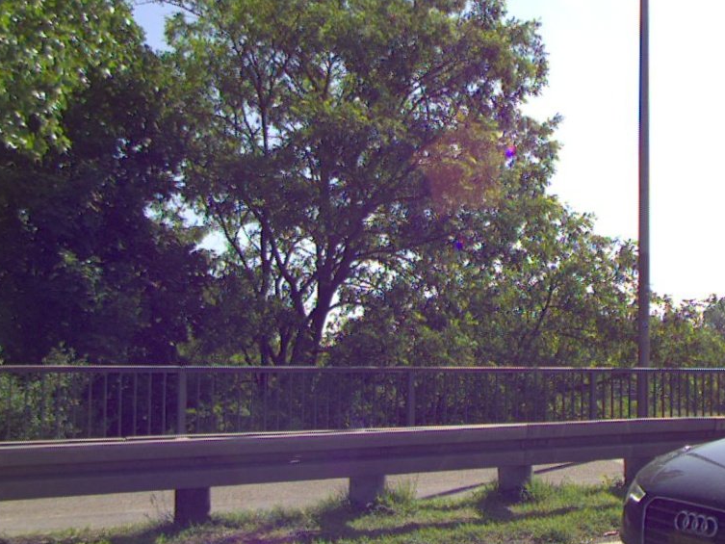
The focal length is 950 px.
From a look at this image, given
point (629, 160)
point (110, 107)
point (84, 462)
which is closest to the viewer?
point (84, 462)

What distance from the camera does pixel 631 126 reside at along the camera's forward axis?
12.1m

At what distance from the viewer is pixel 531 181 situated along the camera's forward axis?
15.5 metres

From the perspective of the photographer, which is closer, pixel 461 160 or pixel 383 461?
pixel 383 461

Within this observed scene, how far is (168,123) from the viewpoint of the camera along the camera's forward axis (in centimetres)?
1618

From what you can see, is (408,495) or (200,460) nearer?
(200,460)

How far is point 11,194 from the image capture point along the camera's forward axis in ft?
38.2

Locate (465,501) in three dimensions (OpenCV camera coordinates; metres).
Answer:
(0.77, 1.63, 6.91)

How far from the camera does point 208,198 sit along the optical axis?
1444cm

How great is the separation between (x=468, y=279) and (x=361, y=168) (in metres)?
3.41

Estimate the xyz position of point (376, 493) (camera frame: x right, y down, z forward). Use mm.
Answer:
(107, 1541, 6772)

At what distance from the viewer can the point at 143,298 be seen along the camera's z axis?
42.7ft

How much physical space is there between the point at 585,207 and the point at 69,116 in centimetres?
708

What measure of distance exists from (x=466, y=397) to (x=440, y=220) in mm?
4989

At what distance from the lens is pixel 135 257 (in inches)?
537

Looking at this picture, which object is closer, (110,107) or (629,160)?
(629,160)

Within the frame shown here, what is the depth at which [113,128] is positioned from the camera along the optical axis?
45.0 feet

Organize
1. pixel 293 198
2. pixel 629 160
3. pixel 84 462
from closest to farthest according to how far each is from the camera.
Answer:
pixel 84 462
pixel 629 160
pixel 293 198

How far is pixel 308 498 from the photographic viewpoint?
681 cm

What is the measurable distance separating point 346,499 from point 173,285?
25.6ft

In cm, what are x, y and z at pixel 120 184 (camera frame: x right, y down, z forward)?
(-312, -108, 1257)

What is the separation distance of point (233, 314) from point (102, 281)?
7.39ft

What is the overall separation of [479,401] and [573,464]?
2.72m
